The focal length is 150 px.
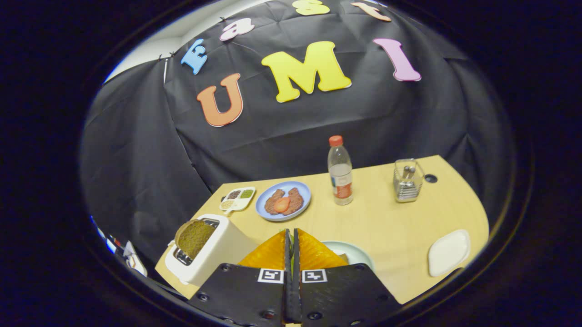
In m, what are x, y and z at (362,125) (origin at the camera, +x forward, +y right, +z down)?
(0.617, 0.318, -0.222)

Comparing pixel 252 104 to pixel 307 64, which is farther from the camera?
pixel 252 104

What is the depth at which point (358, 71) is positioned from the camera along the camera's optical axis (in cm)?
47.9

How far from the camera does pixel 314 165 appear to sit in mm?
784

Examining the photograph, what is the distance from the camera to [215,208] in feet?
1.971

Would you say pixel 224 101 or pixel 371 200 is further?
pixel 224 101

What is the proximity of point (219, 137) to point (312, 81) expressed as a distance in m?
0.637

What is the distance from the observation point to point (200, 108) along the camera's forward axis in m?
0.717

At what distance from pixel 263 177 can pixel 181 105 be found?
2.703ft

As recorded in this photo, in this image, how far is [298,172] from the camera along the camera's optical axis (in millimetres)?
828

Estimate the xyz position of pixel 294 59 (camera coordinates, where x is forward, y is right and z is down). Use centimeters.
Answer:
(51.2, -0.2, -58.8)

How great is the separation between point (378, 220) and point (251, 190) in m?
0.546

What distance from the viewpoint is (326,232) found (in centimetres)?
36.6

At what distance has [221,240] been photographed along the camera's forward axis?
8.66 inches

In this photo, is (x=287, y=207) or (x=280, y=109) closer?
(x=287, y=207)

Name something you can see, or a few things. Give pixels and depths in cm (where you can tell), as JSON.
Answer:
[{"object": "toaster", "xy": [213, 254], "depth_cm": 18.7}, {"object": "bread slice", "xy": [194, 237], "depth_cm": 21.0}, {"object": "counter", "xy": [386, 218], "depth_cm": 32.8}, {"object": "pale plate", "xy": [359, 252], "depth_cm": 24.5}, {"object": "white tray", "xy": [449, 252]}]

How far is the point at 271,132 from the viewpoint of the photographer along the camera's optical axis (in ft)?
2.429

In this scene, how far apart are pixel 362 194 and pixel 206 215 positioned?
0.476 meters
